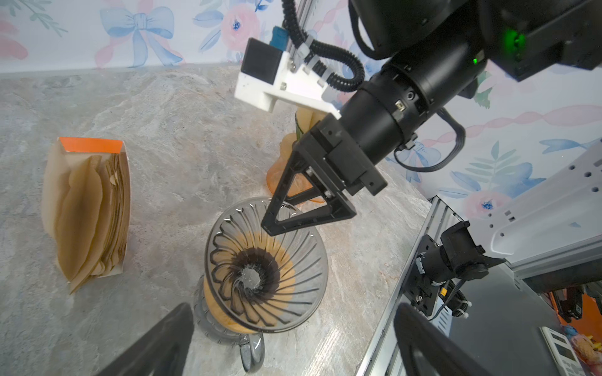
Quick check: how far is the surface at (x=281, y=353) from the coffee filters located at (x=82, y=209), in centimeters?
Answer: ~30.0 centimeters
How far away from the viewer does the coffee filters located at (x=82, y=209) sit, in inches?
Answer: Roughly 9.3 inches from the viewpoint.
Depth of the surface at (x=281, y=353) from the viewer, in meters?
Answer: About 0.297 meters.
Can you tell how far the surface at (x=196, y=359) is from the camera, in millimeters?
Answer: Somewhere near 259 millimeters.
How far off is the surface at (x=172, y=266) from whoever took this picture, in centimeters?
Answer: The surface at (x=172, y=266) sits about 30.4 centimeters away.
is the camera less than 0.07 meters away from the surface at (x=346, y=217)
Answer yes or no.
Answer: No.
